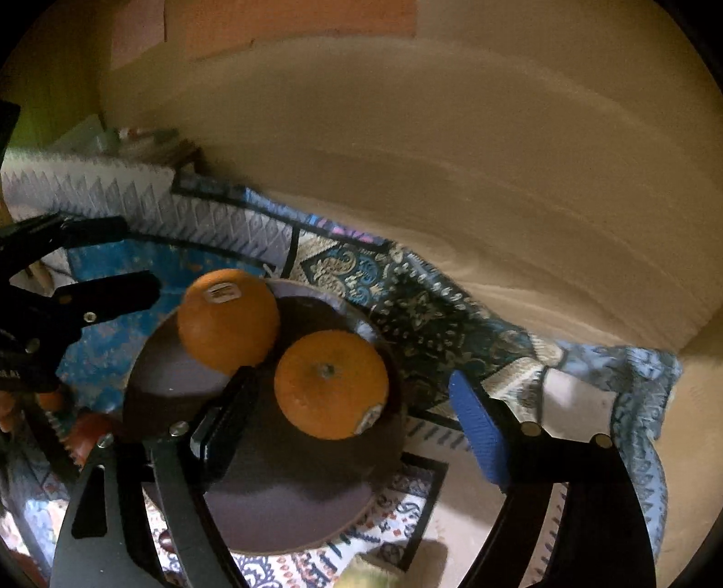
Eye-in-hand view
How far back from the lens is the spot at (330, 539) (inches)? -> 4.1 in.
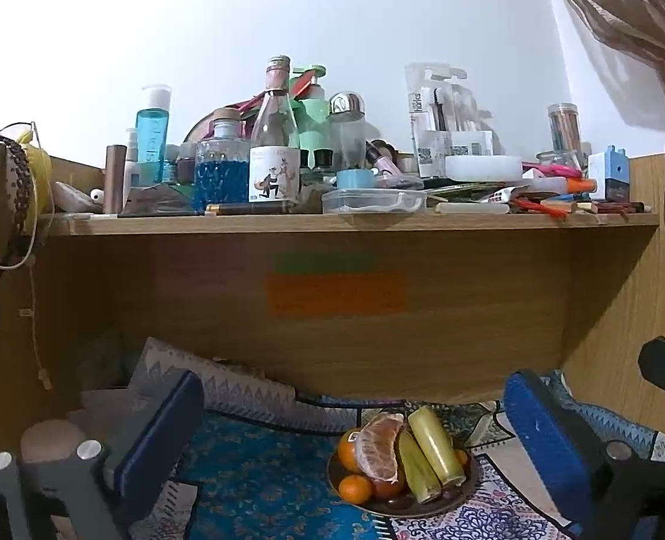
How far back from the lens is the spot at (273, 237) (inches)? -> 20.8 in.
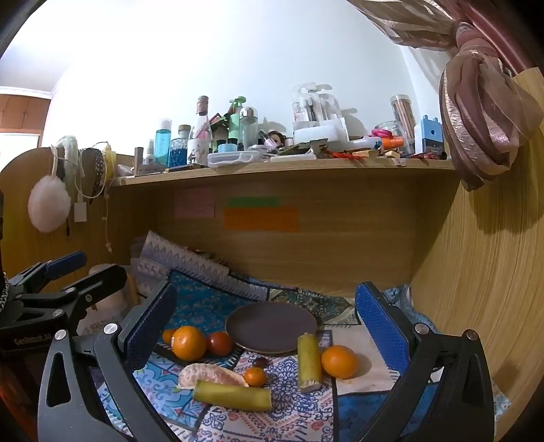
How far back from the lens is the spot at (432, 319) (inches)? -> 11.9 in.
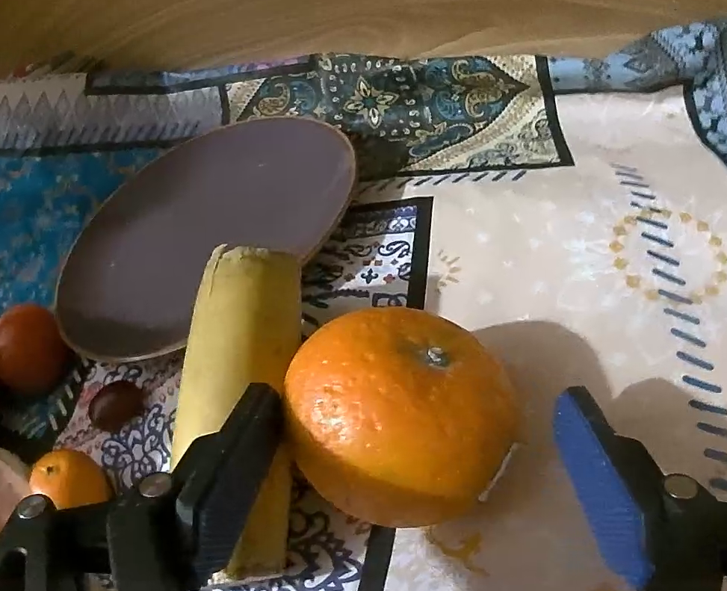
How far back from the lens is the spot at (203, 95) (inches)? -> 13.0 in.
